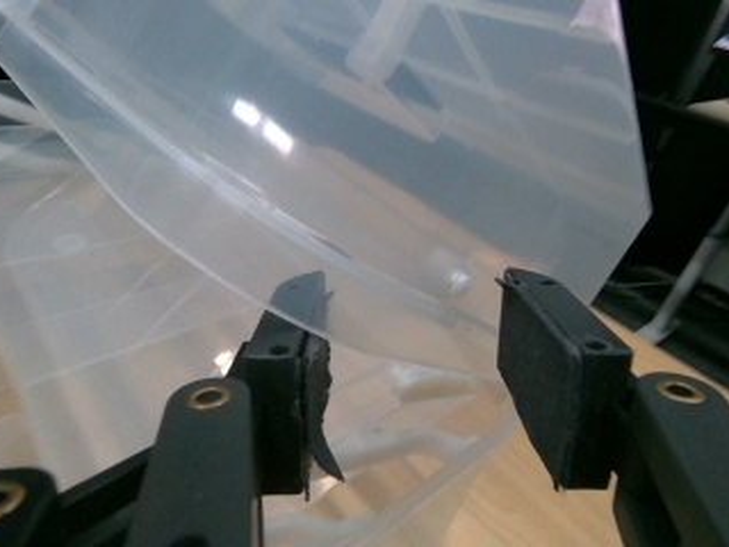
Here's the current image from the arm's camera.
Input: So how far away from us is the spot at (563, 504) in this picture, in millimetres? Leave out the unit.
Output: 284
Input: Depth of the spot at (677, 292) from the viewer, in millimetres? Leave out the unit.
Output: 1486
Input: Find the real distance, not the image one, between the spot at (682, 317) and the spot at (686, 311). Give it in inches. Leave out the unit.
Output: 2.6
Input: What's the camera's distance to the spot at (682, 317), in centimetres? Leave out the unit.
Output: 169.3
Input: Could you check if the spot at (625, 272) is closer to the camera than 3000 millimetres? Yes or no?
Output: Yes.
